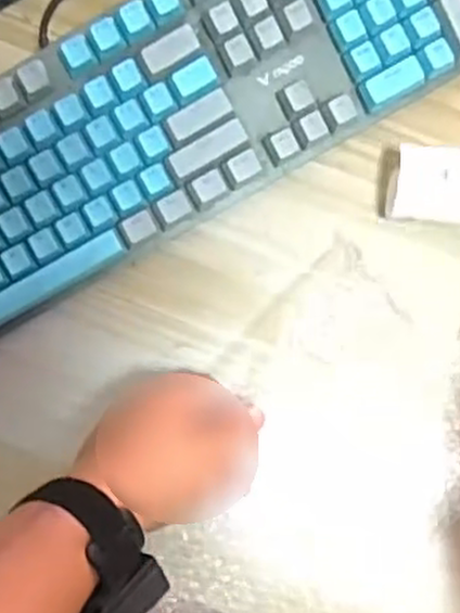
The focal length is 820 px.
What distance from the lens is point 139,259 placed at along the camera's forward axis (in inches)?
20.48

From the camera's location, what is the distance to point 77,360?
51.8cm

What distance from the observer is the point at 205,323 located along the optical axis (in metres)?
0.520

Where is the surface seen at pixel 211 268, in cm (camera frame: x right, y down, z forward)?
(-1.2, -2.2, 51.9)

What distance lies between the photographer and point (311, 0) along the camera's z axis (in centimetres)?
49.3

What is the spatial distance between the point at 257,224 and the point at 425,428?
16.5 centimetres

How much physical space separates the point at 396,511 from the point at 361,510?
22 millimetres

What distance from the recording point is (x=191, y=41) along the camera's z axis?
19.19 inches

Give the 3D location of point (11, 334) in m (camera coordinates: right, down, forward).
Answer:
(-0.139, 0.018, 0.518)

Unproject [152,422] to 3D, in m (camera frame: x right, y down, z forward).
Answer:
(-0.043, 0.065, 0.454)

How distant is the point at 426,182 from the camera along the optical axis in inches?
19.52

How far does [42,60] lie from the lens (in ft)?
1.590

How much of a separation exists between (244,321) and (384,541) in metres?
0.165

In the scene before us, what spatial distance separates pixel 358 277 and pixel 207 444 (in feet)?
0.455

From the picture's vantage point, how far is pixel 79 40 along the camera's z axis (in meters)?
0.480

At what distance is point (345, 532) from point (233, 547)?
0.073 meters

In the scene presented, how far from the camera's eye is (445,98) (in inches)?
20.84

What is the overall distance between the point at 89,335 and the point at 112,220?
76mm
